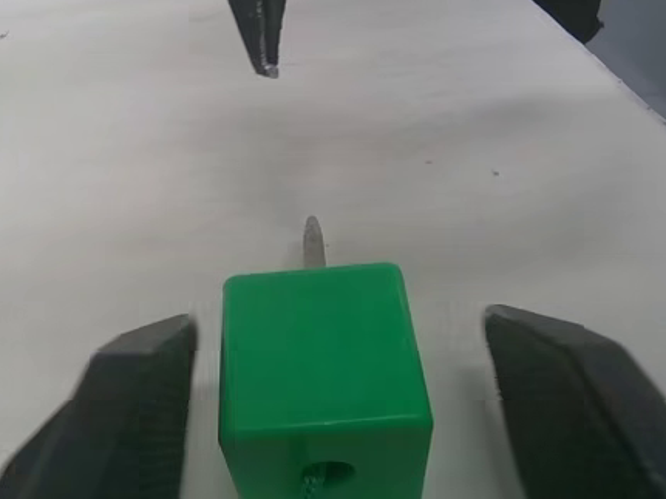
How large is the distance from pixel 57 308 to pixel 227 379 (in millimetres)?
64

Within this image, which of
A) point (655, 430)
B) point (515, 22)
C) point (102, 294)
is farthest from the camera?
point (515, 22)

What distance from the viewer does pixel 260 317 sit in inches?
3.32

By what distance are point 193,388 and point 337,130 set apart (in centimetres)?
9.2

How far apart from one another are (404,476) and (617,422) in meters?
0.03

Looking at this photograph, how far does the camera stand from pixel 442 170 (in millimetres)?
160

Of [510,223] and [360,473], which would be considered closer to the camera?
[360,473]

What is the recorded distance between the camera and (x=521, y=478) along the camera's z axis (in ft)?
0.29

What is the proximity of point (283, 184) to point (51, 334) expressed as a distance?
6.7cm

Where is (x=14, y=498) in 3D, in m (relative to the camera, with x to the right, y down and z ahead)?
(-0.032, 0.025, 0.058)

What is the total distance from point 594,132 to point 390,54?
7.3 centimetres

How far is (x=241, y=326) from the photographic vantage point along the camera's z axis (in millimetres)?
84

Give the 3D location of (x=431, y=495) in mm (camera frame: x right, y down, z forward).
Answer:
(16, 39, 97)

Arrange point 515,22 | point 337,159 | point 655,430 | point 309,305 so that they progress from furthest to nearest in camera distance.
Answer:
point 515,22, point 337,159, point 309,305, point 655,430

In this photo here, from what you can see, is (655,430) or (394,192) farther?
(394,192)

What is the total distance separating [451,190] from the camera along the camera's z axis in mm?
153

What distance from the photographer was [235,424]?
0.265 feet

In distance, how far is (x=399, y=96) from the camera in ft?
0.62

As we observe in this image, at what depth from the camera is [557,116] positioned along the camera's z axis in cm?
17.7

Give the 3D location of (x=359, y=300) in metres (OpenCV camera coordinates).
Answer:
(0.004, 0.007, 0.086)

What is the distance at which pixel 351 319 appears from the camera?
0.274ft

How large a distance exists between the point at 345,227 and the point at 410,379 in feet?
0.21

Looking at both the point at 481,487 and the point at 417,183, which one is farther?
the point at 417,183
